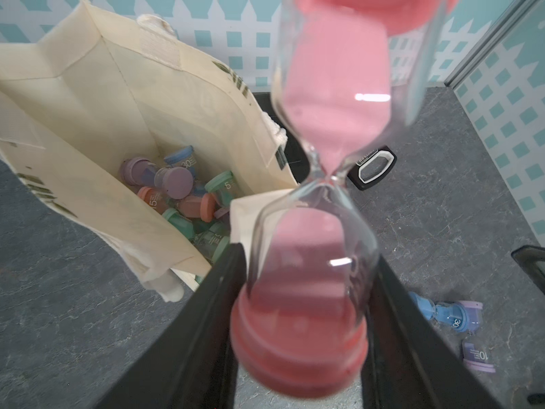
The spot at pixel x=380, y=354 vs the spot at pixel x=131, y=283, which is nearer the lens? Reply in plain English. When the spot at pixel x=380, y=354 and the spot at pixel x=131, y=283 are compared by distance to the camera, the closer is the spot at pixel x=380, y=354.
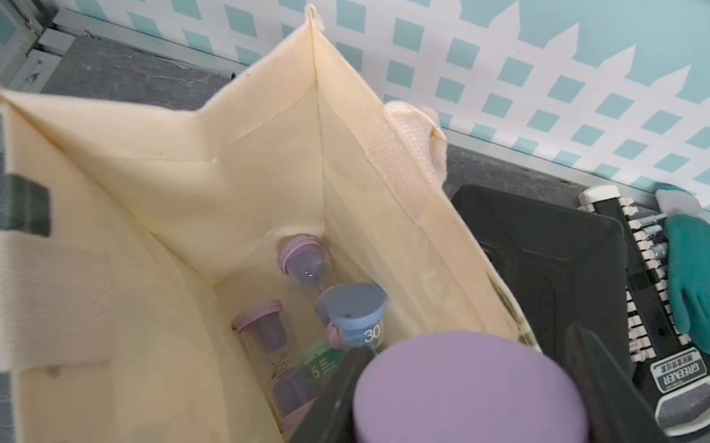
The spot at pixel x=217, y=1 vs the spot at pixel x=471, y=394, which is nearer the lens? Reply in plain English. When the spot at pixel x=217, y=1 and the spot at pixel x=471, y=394 are compared by distance to the camera, the closer is the spot at pixel x=471, y=394.
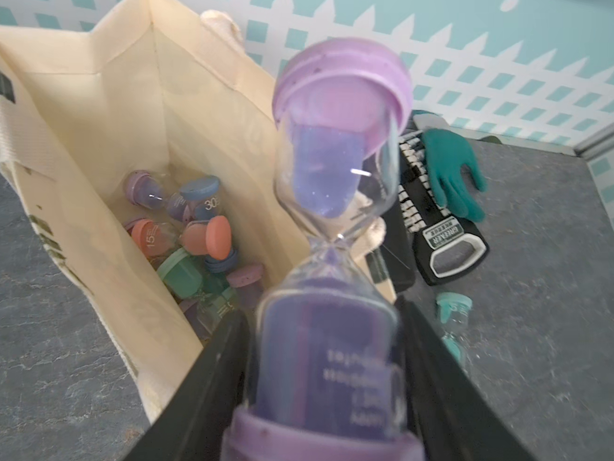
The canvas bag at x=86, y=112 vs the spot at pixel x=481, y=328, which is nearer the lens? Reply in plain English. When the canvas bag at x=86, y=112 and the spot at pixel x=481, y=328 are compared by distance to the camera, the closer is the canvas bag at x=86, y=112.
